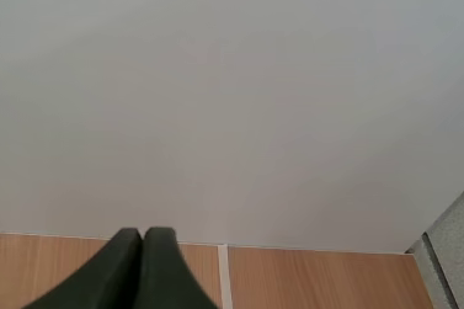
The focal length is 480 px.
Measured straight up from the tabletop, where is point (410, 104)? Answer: 268 mm
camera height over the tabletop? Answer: 537 mm
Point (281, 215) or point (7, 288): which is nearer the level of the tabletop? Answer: point (7, 288)
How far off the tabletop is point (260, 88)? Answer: 269 mm
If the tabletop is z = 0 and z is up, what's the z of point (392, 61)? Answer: 314 mm
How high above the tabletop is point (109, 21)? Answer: 322 mm
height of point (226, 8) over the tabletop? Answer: 345 mm
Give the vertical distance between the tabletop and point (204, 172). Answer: 147 mm
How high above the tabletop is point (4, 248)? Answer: 0 mm
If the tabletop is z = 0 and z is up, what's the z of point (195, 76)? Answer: 276 mm
